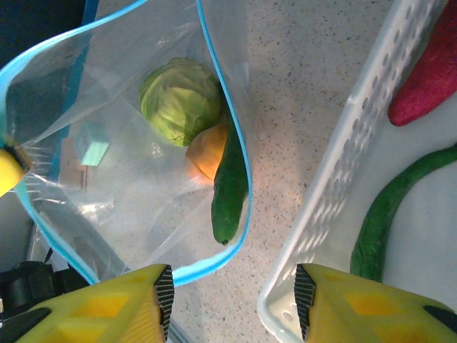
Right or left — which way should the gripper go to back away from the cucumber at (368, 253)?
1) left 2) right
1) left
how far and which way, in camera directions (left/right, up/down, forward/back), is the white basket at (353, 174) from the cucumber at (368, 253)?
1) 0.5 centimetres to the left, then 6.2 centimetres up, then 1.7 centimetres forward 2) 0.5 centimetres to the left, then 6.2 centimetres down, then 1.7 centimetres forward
1) 0.5 centimetres to the left, then 6.2 centimetres up, then 1.7 centimetres forward
